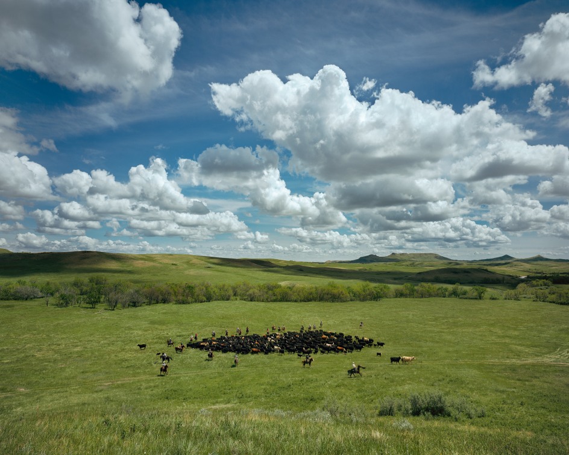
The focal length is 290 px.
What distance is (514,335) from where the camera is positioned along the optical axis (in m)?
53.3

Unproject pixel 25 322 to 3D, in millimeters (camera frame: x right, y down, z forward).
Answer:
(-55082, 20216, 62406)

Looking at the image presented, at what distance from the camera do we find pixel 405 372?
34.5 metres

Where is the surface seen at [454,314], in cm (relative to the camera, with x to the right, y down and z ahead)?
(4462, 2283, 7731)

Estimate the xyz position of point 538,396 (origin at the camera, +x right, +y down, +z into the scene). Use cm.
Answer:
(2187, 1458, 2531)

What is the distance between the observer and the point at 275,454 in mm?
8258

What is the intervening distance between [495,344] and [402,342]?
13763 mm

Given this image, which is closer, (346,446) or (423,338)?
(346,446)

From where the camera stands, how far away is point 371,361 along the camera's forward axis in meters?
41.7

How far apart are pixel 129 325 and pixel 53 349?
17746 mm

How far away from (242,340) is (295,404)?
27707mm

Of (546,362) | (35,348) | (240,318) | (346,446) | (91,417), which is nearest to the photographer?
(346,446)

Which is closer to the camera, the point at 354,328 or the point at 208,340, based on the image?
the point at 208,340

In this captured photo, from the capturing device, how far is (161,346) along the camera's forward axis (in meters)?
50.4

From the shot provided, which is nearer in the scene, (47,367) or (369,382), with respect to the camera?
(369,382)

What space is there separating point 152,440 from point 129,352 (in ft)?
144

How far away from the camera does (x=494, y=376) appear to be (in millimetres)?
31266

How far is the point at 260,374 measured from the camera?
36562 millimetres

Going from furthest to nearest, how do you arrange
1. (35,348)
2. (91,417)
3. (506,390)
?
(35,348) > (506,390) > (91,417)

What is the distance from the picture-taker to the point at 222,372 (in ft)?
126

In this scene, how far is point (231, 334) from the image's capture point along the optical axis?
61000 mm

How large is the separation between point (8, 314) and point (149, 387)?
206 feet

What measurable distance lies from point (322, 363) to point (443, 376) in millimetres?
15828
